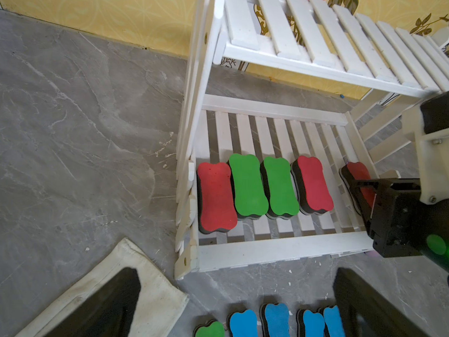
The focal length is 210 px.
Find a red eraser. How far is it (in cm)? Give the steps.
Position in the image: (218, 212)
Edge pixels: (215, 164), (218, 230)
Apparent size = √((218 - 215)² + (230 - 164)²) = 66 px
Real size ≈ 6.7 cm
Depth = focal length · real size / apparent size = 210 · 6.7 / 66 = 21.3 cm
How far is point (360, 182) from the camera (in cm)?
27.8
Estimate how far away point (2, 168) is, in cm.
30.0
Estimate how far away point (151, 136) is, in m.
0.398
